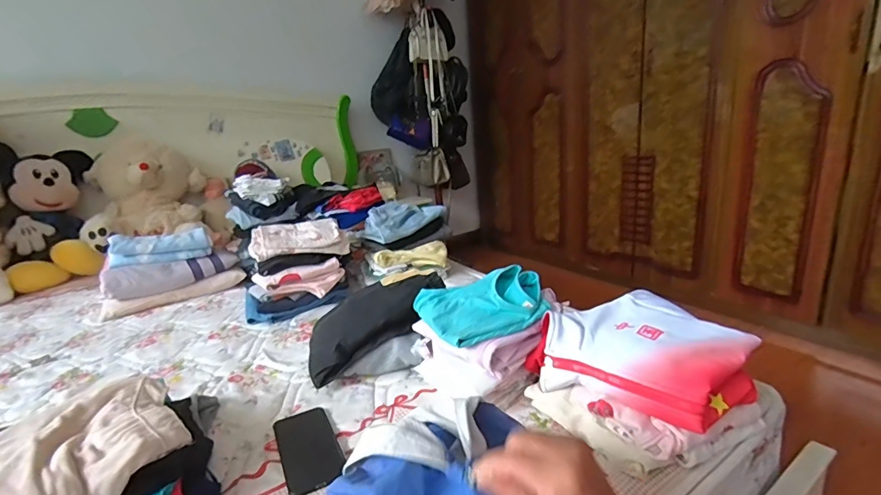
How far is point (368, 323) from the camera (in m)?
0.862
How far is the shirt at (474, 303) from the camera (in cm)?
75.9
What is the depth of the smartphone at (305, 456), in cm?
64.4
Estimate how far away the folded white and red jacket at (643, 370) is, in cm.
67.1
